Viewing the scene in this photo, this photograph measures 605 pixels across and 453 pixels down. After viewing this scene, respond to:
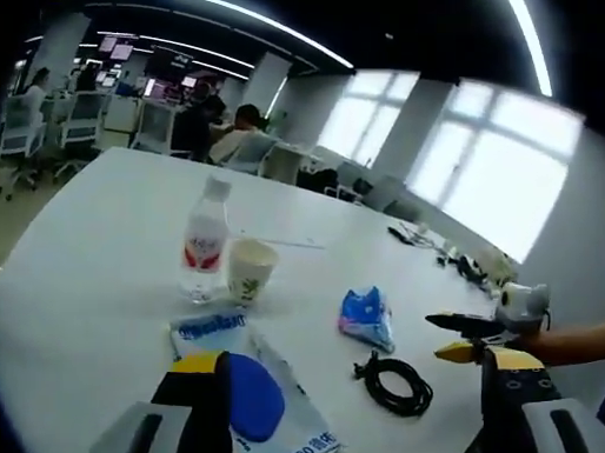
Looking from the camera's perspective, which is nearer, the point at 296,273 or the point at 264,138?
the point at 296,273

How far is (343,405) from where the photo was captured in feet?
0.80

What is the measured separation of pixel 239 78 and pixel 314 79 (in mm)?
1929

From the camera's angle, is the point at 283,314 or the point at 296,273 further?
the point at 296,273

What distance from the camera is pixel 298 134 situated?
17.262ft

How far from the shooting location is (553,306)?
4.098 ft

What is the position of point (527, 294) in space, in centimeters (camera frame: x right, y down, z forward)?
(31.0, 9.1, 23.1)

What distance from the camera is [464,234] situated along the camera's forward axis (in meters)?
2.14

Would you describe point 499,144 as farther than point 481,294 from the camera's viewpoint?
Yes

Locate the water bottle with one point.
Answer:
(205, 238)

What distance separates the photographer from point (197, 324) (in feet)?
0.87

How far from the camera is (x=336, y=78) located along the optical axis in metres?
4.62

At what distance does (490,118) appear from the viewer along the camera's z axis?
6.640 ft

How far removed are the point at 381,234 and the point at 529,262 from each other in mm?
1776

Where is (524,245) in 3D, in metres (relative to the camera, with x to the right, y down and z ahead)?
(2.024, 0.129, 1.621)

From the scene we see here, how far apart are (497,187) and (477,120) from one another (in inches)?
34.42

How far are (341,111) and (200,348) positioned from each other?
15.325 ft

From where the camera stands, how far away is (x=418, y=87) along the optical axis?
286.2cm
